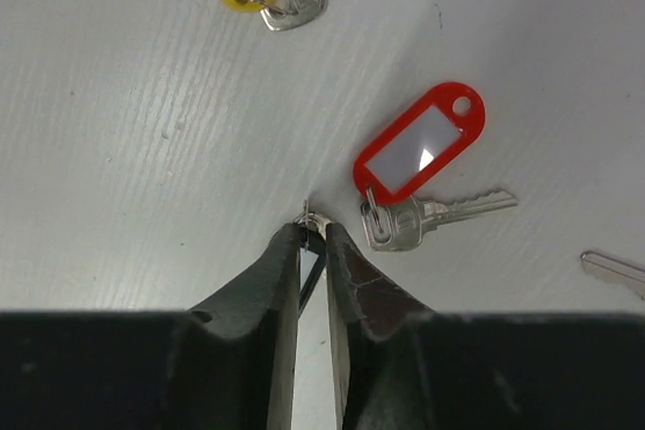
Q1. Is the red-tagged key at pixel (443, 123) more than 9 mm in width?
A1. Yes

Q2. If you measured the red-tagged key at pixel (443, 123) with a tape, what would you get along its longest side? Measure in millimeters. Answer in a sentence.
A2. In the real world, the longest dimension of the red-tagged key at pixel (443, 123) is about 48 mm.

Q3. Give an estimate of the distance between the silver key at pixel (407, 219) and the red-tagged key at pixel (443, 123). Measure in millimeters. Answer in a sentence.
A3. The vector from the silver key at pixel (407, 219) to the red-tagged key at pixel (443, 123) has a length of 36 mm.

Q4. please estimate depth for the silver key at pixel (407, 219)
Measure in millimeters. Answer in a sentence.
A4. The picture puts the silver key at pixel (407, 219) at a depth of 157 mm.

